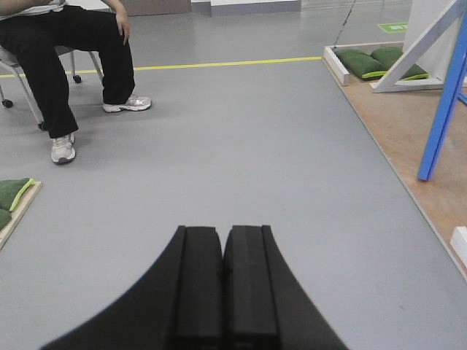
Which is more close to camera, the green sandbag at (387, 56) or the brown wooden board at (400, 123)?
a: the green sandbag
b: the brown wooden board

b: the brown wooden board

